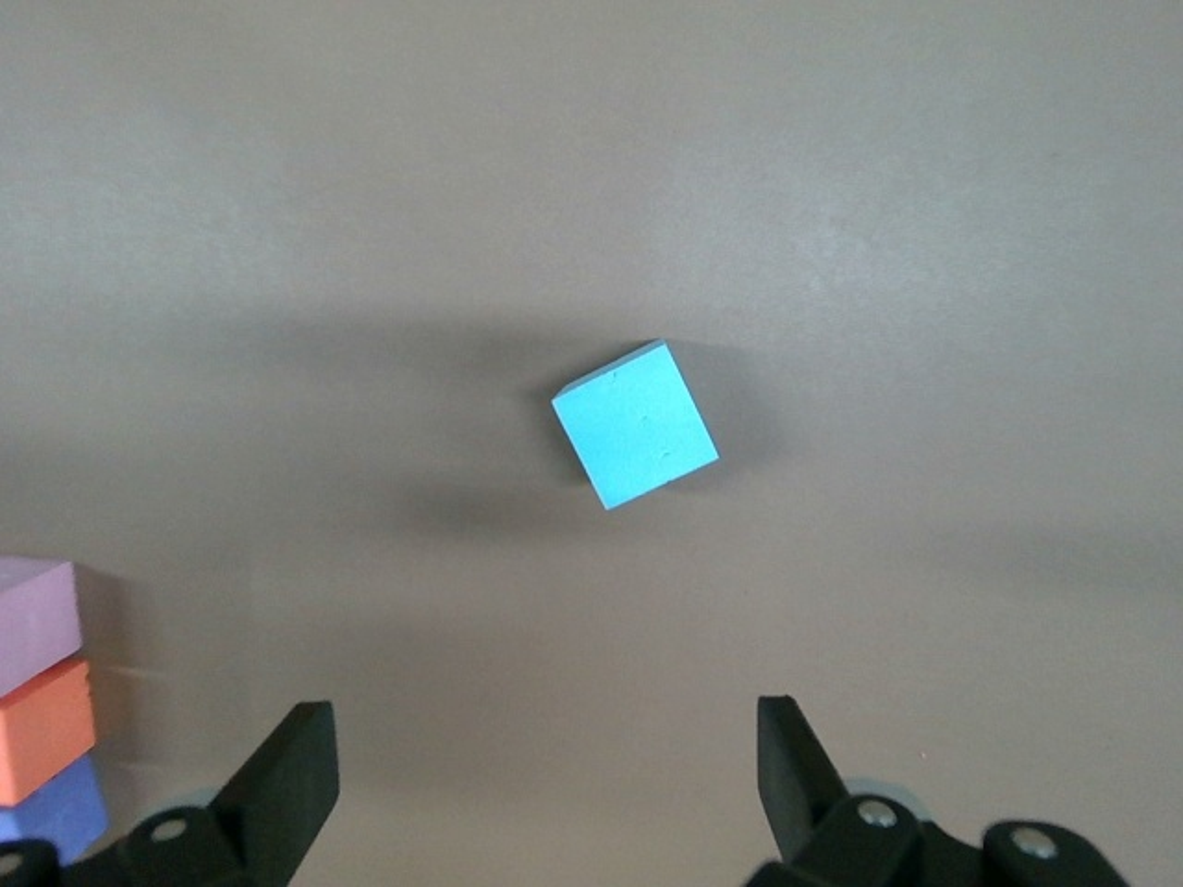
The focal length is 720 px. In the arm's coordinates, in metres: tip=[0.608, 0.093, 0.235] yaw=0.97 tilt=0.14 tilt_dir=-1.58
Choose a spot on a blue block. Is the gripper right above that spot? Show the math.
Blue block: pixel (631, 416)
Spot straight below the gripper: (612, 499)
Gap right in the image: about 0.009 m
Gap up in the image: about 0.039 m
Image right, in the arm's axes = (cos(yaw), sin(yaw)) = (cos(0.97), sin(0.97)) = (0.565, 0.825)
Image up, in the arm's axes = (-sin(yaw), cos(yaw)) = (-0.825, 0.565)
Move = gap right * image right + gap up * image up = 0.009 * (0.565, 0.825) + 0.039 * (-0.825, 0.565) = (-0.027, 0.029) m
New position = tip + move = (0.608, 0.093) + (-0.027, 0.029) = (0.581, 0.122) m
Distance to move = sqrt((-0.027)^2 + 0.029^2) = 0.040 m
Lined up (within 0.02 m)? 0.040 >= 0.02, so no
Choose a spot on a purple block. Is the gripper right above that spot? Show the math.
Purple block: pixel (39, 601)
Spot straight below the gripper: (612, 499)
Gap right in the image: about -0.345 m
Gap up in the image: about -0.077 m
Image right, in the arm's axes = (cos(yaw), sin(yaw)) = (cos(0.97), sin(0.97)) = (0.565, 0.825)
Image up, in the arm's axes = (-sin(yaw), cos(yaw)) = (-0.825, 0.565)
Move = gap right * image right + gap up * image up = -0.345 * (0.565, 0.825) + (-0.077) * (-0.825, 0.565) = (-0.131, -0.328) m
New position = tip + move = (0.608, 0.093) + (-0.131, -0.328) = (0.477, -0.235) m
Distance to move = sqrt((-0.131)^2 + (-0.328)^2) = 0.353 m
Lined up (within 0.02 m)? 0.353 >= 0.02, so no
